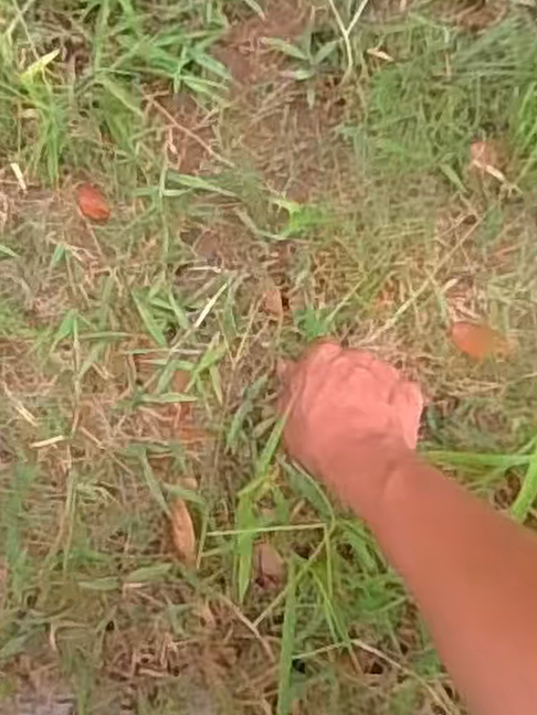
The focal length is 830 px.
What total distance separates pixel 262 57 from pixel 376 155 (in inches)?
4.32

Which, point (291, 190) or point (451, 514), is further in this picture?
point (291, 190)

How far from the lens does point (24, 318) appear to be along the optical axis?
58.9 cm

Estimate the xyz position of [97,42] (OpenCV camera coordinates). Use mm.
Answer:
(-116, -214, 551)

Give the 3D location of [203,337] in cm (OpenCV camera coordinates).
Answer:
(-4.8, -1.5, 60.7)

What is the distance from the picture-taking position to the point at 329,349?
0.55 m

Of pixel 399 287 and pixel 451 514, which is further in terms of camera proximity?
pixel 399 287

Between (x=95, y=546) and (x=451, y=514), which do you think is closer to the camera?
(x=451, y=514)

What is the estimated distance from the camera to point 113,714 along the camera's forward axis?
59.6cm

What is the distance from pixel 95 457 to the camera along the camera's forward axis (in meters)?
0.59

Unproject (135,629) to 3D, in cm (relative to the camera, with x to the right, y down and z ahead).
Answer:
(-9.7, 19.7, 59.5)

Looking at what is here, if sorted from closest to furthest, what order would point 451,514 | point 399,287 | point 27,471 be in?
point 451,514 < point 27,471 < point 399,287

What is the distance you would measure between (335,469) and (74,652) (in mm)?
255

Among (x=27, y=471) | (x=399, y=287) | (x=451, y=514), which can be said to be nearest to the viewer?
(x=451, y=514)

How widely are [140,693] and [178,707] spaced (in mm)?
34

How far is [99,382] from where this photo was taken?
1.988ft

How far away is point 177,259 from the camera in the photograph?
0.60 metres

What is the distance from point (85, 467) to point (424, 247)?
0.29 m

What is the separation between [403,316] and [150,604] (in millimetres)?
280

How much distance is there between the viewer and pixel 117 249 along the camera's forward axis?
1.999 ft

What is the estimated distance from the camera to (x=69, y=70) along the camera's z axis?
57.1cm

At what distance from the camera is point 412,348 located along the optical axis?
2.087 ft

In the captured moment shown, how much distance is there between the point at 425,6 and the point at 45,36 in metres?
0.27
